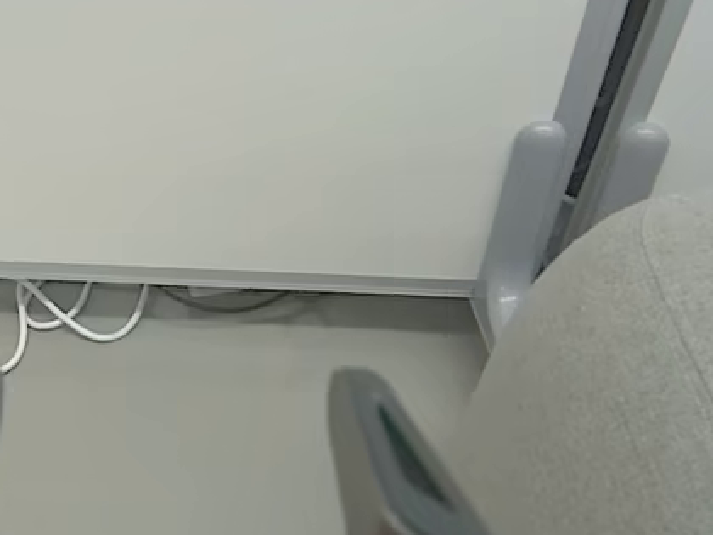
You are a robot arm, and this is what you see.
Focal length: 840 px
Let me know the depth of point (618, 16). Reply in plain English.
It's 689 millimeters away.
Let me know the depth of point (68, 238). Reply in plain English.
It's 755 millimeters away.
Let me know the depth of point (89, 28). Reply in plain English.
It's 644 millimeters away.
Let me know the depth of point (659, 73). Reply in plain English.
It's 721 millimeters away.
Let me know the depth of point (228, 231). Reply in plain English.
It's 767 millimeters away.
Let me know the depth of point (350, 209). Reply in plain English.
It's 766 millimeters away.
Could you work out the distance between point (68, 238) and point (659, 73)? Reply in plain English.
About 514 millimeters, straight-line.
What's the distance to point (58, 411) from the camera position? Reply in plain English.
719 millimeters, roughly.
